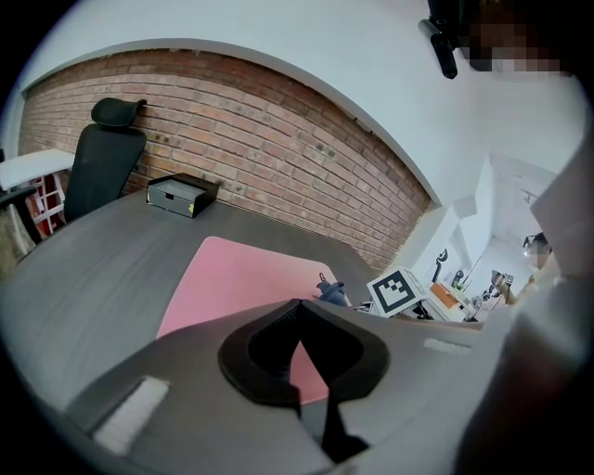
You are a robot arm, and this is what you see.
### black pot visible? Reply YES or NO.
NO

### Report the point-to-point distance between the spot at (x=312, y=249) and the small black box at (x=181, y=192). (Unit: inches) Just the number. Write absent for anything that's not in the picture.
22.3

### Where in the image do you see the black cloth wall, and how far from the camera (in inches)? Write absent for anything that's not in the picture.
absent

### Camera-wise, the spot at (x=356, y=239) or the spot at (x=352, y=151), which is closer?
spot at (x=352, y=151)

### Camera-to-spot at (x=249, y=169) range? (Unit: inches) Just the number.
24.3

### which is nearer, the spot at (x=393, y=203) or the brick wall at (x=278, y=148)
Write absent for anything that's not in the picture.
brick wall at (x=278, y=148)

